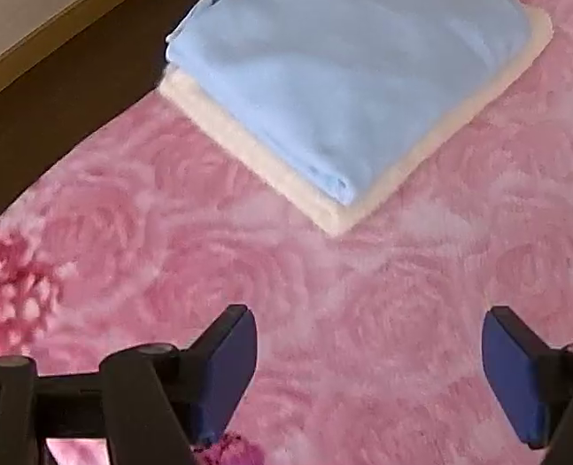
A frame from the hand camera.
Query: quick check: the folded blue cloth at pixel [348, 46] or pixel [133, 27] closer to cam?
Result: The folded blue cloth at pixel [348, 46].
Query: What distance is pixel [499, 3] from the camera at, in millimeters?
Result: 565mm.
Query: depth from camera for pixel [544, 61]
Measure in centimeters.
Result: 59.2cm.
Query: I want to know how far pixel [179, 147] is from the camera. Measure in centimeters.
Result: 55.3cm.
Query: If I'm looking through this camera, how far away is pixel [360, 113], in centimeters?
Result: 50.2cm.
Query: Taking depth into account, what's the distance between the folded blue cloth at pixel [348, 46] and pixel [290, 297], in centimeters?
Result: 20.7cm.
